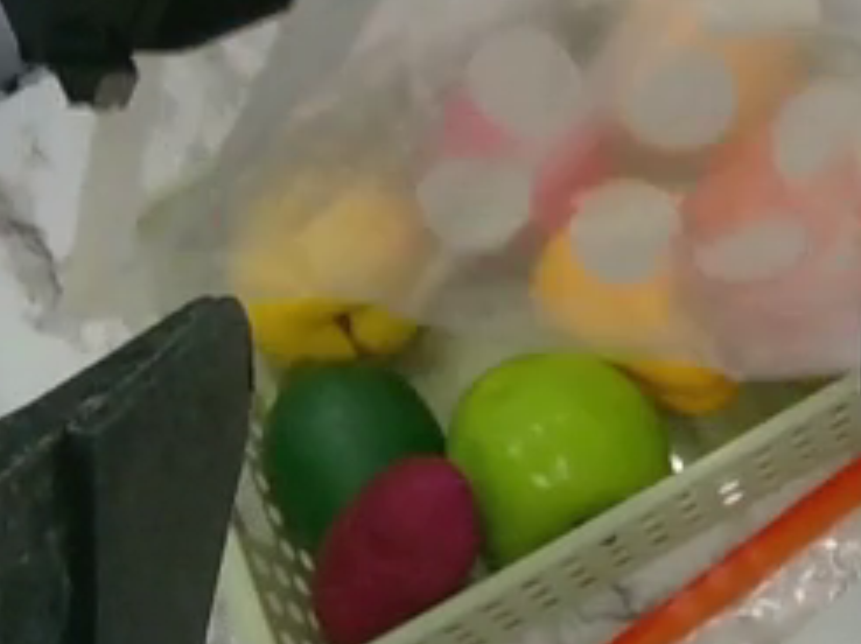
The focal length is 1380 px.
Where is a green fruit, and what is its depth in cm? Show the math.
Position in the image: (344, 421)
Endpoints: (268, 490), (406, 382)
Span in pixels = √((406 − 268)² + (490 − 382)²) = 175 px
Real span ≈ 6.1 cm
Depth = focal length × real span / span in pixels = 1380 × 6.1 / 175 = 48.1 cm
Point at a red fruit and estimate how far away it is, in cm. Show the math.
Position in the image: (397, 547)
Endpoints: (358, 498), (421, 606)
Span in pixels = √((421 − 358)² + (606 − 498)²) = 125 px
Real span ≈ 3.9 cm
Depth = focal length × real span / span in pixels = 1380 × 3.9 / 125 = 43.1 cm
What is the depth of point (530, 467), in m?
0.460
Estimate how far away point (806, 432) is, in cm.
46.6
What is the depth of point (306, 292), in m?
0.519
